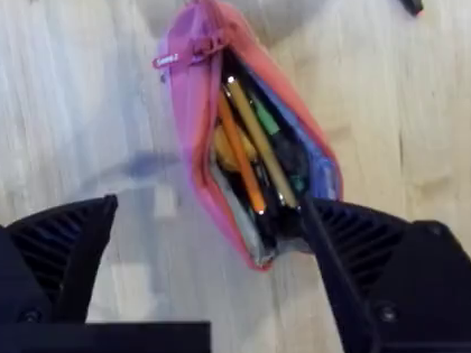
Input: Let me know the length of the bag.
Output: 196 millimetres.
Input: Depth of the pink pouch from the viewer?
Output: It's 276 millimetres away.
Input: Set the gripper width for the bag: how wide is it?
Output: Around 92 millimetres, I'd say.
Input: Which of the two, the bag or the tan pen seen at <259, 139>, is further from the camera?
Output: The tan pen.
